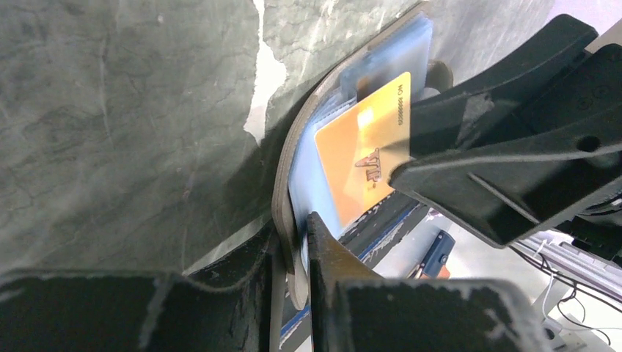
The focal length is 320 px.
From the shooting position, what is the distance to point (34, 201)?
0.252 ft

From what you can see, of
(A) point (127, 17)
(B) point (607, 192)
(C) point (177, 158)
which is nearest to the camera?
(A) point (127, 17)

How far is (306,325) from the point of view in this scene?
261 millimetres

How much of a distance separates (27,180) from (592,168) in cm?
20.7

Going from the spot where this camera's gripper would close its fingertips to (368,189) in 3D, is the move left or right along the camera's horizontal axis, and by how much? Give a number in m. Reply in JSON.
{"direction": "right", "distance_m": 0.040}

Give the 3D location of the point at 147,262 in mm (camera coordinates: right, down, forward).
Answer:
(-59, 31, 113)

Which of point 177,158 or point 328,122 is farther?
point 328,122

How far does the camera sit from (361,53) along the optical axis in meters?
0.151

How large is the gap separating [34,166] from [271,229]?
6.9cm

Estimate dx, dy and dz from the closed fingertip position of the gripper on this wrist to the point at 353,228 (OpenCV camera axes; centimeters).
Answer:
(4.1, 2.4, 11.0)

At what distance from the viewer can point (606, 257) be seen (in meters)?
0.246

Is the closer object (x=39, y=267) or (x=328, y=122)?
(x=39, y=267)

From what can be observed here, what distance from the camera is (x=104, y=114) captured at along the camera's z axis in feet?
0.262

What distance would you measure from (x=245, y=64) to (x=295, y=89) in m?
0.029

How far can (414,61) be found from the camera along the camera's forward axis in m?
0.169

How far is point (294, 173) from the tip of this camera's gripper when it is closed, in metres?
0.023

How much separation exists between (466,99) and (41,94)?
6.75 inches

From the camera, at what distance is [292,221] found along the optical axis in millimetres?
140

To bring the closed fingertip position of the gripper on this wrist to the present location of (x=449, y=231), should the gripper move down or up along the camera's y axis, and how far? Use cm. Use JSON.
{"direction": "down", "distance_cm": 13.3}

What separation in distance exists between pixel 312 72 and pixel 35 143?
0.095 m

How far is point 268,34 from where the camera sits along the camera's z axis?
10.7 centimetres

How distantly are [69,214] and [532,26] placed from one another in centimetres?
56.2

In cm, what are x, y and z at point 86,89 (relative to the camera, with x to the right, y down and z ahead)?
(-5.3, -2.1, 7.4)

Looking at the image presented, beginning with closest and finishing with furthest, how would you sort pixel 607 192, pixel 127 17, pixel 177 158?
pixel 127 17, pixel 177 158, pixel 607 192

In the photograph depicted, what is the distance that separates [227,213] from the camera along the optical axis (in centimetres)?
13.4

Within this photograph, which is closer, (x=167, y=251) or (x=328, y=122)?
(x=167, y=251)

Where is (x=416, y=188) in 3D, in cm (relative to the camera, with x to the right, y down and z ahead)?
(5.0, 0.5, 14.8)
